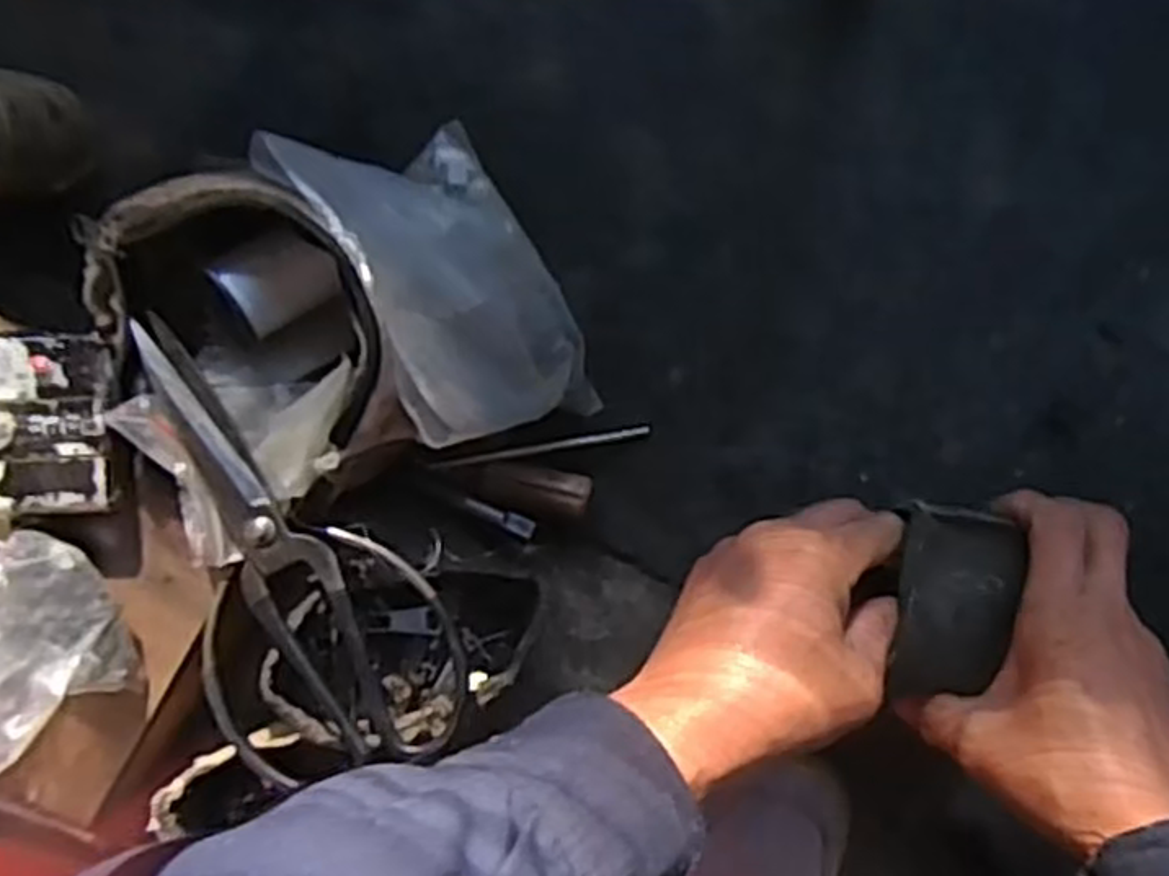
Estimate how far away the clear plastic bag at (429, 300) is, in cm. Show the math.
Edges: (269, 133), (461, 447)
Real size: about 15.2 cm
Size in the image = sqrt((461 - 269)^2 + (447 - 133)^2) = 368 px
Focal length: about 1080 px
Distance from the camera = focal length * real size / size in the image = 1080 * 15.2 / 368 = 44.6 cm
